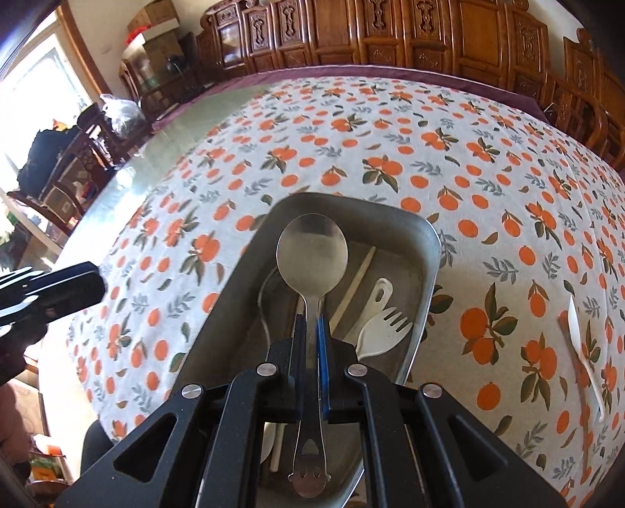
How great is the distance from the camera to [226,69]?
116.0 centimetres

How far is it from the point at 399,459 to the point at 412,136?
1.124 feet

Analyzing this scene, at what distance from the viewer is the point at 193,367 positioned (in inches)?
5.23

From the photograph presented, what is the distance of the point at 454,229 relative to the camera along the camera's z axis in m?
0.19

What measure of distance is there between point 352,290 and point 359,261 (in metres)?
0.03

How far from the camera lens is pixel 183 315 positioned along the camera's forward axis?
21.0cm

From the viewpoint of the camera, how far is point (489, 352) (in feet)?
0.45

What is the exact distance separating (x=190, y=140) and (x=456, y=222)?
0.53 meters

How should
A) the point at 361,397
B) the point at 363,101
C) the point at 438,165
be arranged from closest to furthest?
the point at 361,397, the point at 438,165, the point at 363,101

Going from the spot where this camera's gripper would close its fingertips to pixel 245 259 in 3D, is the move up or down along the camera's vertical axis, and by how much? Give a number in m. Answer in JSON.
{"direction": "up", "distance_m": 0.040}

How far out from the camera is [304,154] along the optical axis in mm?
295

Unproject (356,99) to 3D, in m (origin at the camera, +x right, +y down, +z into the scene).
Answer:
(0.084, -0.308, 0.368)

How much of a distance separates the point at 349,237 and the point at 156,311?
0.21 metres

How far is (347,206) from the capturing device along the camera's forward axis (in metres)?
0.17

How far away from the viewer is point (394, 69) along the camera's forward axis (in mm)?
736

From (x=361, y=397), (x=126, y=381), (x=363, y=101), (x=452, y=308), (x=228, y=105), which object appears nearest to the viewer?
(x=361, y=397)

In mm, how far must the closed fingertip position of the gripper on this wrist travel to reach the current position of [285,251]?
49

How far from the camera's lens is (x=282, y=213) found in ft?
0.59

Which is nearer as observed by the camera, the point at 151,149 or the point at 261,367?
the point at 261,367

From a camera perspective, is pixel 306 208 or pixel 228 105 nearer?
pixel 306 208

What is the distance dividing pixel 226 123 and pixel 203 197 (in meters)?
0.25

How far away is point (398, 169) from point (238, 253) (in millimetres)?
197

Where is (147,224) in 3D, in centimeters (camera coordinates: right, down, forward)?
(-25.4, -6.1, 30.7)

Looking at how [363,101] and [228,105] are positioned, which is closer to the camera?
[363,101]

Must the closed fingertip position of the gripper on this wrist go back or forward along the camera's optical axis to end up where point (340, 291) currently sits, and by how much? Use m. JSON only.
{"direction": "forward", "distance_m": 0.057}

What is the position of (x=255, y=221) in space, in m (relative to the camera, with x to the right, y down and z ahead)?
(-0.059, -0.045, 0.250)

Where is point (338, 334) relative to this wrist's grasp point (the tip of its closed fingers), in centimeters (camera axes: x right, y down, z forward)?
(1.9, 1.5, 4.1)
